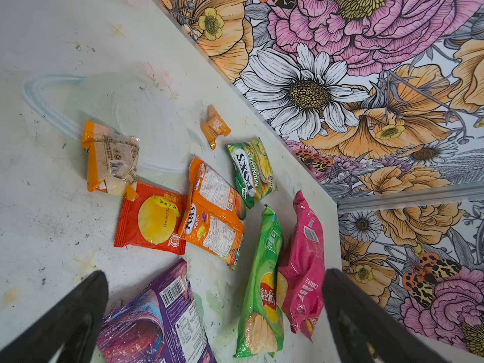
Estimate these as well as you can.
If pixel rows were numbered from the bottom of the photo upward, which of the large pink packet at <301, 267> or the green chips packet at <255, 174> would sit on a higher-numbered row? the green chips packet
Told to pick the object farther right in the photo, which should the robot choose: the small orange packet at <213, 228> or the large pink packet at <301, 267>? the large pink packet
In the camera's image, would moving the small orange packet at <213, 228> straight to the right head it toward the large pink packet at <301, 267>? yes
